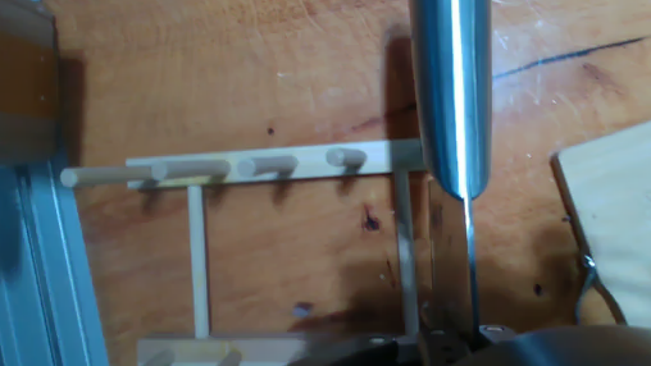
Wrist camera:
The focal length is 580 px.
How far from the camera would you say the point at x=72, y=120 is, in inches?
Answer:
15.1
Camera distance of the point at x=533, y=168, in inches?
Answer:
13.1
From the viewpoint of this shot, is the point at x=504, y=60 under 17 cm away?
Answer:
nope
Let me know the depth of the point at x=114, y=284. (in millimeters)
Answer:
377
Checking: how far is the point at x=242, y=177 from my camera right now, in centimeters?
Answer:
35.4
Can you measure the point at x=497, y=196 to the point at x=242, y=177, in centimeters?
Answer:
15.3
